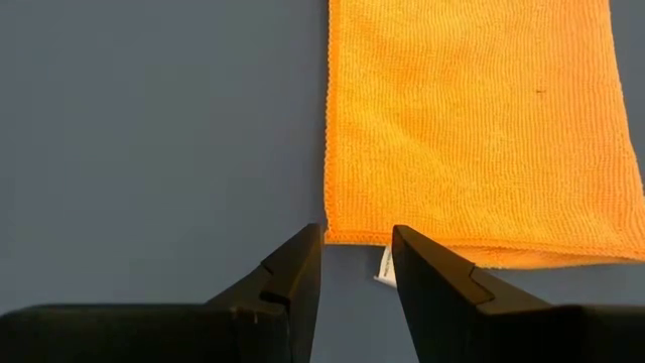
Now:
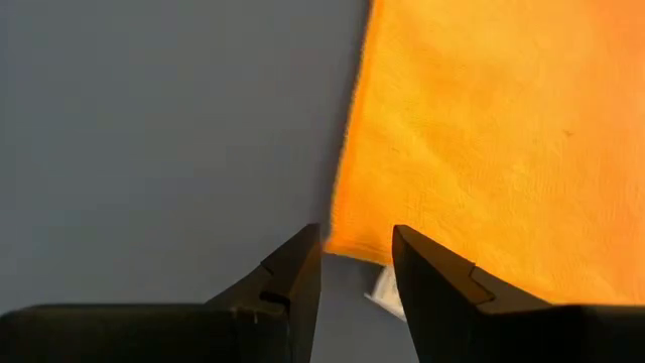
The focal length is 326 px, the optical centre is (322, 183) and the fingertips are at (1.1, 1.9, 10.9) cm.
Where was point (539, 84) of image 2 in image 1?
[500, 52]
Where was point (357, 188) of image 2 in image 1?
[344, 182]
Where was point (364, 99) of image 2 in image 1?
[336, 102]
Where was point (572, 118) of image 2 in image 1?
[540, 77]
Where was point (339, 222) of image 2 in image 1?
[333, 215]
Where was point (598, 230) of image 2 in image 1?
[585, 174]
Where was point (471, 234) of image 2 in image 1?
[460, 203]
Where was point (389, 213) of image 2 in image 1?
[377, 198]
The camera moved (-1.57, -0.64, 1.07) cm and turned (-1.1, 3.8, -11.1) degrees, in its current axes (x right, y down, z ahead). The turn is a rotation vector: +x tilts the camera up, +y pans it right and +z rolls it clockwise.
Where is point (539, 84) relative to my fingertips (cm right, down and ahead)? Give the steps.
Match in image 1: (500, 52)
Lens distortion: small
With the camera's turn undone = (500, 52) rotated by (1.1, -3.8, 11.1) degrees = (496, 83)
Disparity in x = 496 - 539 = -43 px
Pixels from centre = 496 - 322 = 174 px
Depth = (focal length * move right - pixels from centre * move ahead) / disparity = (326 * (-1.57) - 174 * 1.07) / (-43) = (-511.82 - 186.18) / (-43) = -698 / (-43) = 16.2 cm
Right of the camera = (x - centre x) * depth / focal length = (539 - 322) * 16.2 / 326 = 10.8 cm
Down from the camera = (y - centre y) * depth / focal length = (84 - 183) * 16.2 / 326 = -4.9 cm
From the fingertips = (right, down, depth) - fingertips = (10.8, -4.9, 16.2) - (1.1, 1.9, 10.9) = (9.7, -6.8, 5.3) cm
Between the fingers? no
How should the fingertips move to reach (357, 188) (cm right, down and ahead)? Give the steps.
Match in image 1: (344, 182)
Lens distortion: small
With the camera's turn undone = (344, 182) rotated by (1.1, -3.8, 11.1) degrees = (323, 178)
Disparity in x = 323 - 357 = -34 px
Pixels from centre = 323 - 322 = 1 px
Depth = (focal length * move right - pixels from centre * move ahead) / disparity = (326 * (-1.57) - 1 * 1.07) / (-34) = (-511.82 - 1.07) / (-34) = -512.89 / (-34) = 15.1 cm
Right of the camera = (x - centre x) * depth / focal length = (357 - 322) * 15.1 / 326 = 1.6 cm
Down from the camera = (y - centre y) * depth / focal length = (188 - 183) * 15.1 / 326 = 0.2 cm
From the fingertips = (right, down, depth) - fingertips = (1.6, 0.2, 15.1) - (1.1, 1.9, 10.9) = (0.5, -1.7, 4.2) cm
Between the fingers? no
